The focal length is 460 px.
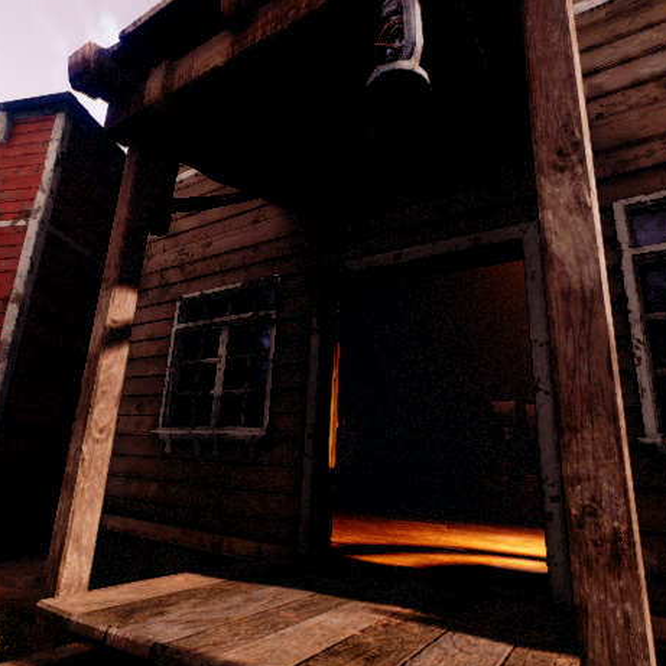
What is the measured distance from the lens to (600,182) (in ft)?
10.5

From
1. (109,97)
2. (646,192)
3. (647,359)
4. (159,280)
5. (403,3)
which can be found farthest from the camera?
(159,280)

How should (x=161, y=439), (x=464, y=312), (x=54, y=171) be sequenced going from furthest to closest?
1. (x=464, y=312)
2. (x=54, y=171)
3. (x=161, y=439)

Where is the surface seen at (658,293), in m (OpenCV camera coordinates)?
(1.97, -0.24, 3.02)

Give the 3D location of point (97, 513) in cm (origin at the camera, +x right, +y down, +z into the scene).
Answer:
(-120, 91, 224)

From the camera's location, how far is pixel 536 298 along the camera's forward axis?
3.08 m

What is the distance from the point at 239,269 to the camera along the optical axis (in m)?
4.70

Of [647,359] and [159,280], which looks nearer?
[647,359]

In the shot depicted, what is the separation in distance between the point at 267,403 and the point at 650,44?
3.76 metres

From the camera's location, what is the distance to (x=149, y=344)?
16.7 ft

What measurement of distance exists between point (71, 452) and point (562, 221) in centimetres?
237

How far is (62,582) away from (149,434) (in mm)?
2712

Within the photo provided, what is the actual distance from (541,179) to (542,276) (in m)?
1.86

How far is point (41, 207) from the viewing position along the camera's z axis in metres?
6.67

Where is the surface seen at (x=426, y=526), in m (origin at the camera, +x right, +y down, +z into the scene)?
(1.21, 2.58, 6.29)

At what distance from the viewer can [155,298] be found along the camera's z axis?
5.26 m

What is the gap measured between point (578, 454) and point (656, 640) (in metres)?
1.92

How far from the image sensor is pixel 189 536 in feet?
12.9

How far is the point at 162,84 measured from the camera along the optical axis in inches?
91.2

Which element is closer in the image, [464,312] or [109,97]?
[109,97]

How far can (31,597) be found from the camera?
13.6ft

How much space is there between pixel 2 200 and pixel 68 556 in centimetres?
698

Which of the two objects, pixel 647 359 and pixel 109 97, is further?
pixel 647 359
